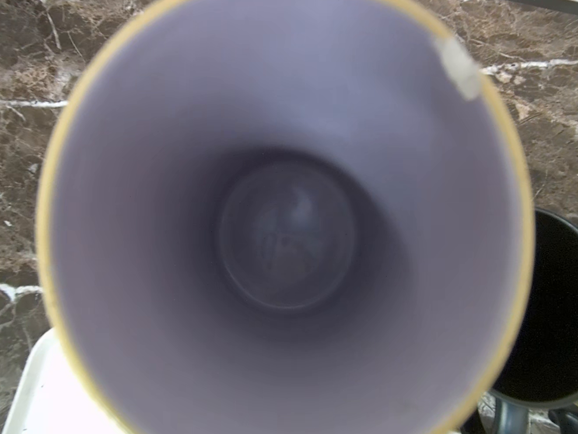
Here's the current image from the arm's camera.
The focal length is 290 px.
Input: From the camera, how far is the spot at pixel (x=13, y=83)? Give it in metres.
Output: around 0.286 m
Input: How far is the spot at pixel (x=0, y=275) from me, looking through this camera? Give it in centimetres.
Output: around 25.1 cm
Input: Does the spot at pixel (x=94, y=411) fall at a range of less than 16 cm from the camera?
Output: no
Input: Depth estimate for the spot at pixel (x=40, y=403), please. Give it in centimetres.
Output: around 22.7 cm
